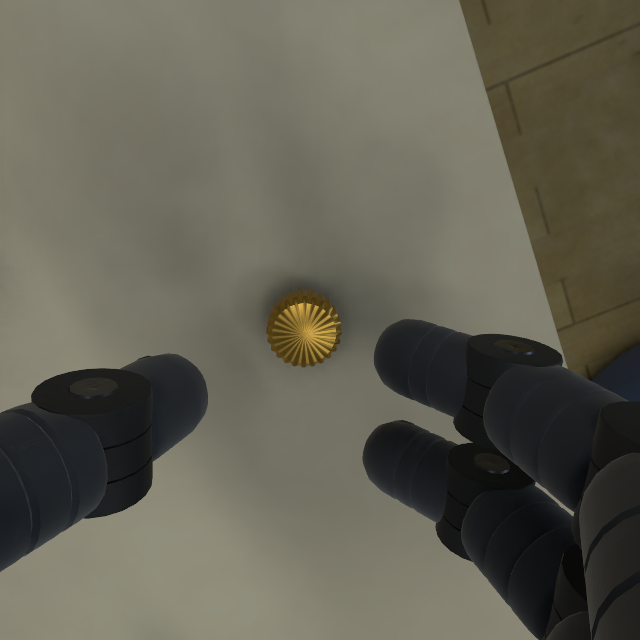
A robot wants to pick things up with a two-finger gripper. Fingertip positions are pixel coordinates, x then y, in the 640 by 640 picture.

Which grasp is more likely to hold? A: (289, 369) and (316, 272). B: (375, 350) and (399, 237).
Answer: A

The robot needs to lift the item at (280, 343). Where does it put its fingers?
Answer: [[241, 327], [365, 320]]

